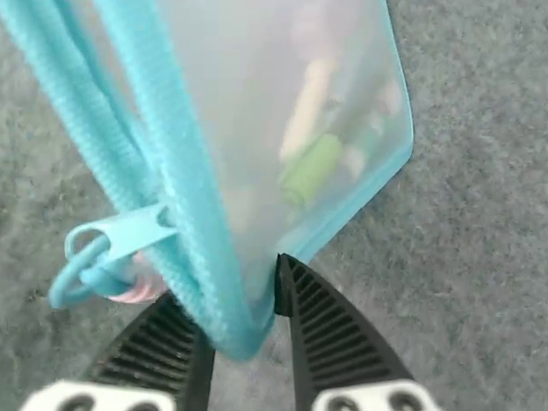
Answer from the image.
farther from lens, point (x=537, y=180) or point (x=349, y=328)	point (x=537, y=180)
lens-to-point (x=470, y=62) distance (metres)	0.26
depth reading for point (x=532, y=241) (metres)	0.25
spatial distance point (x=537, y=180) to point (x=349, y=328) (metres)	0.22
